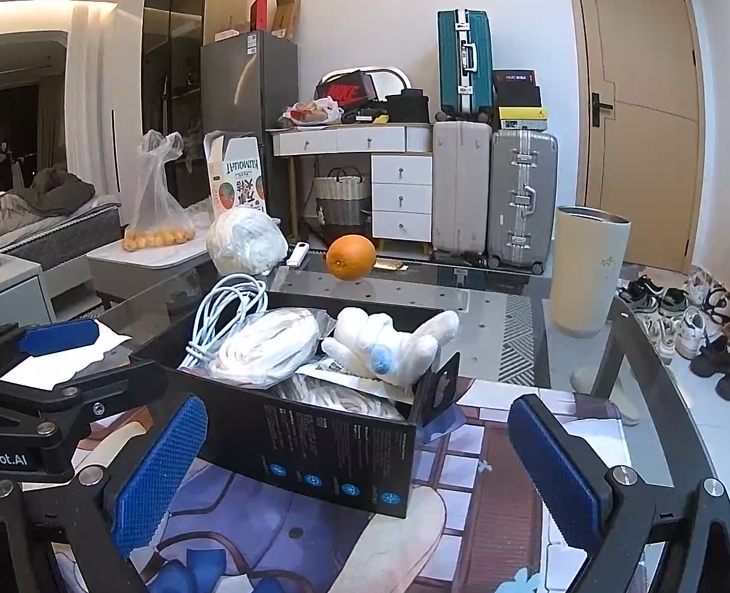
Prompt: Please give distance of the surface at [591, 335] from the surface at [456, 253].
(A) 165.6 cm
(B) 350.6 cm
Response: A

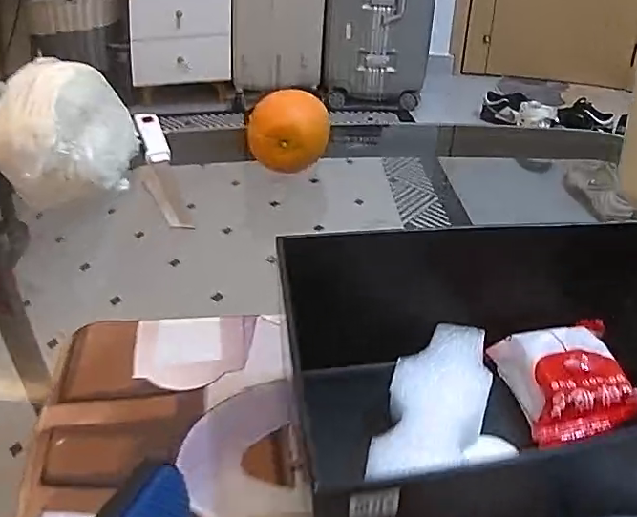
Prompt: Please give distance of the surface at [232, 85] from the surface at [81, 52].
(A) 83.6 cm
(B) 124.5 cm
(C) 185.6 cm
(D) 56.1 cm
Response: D

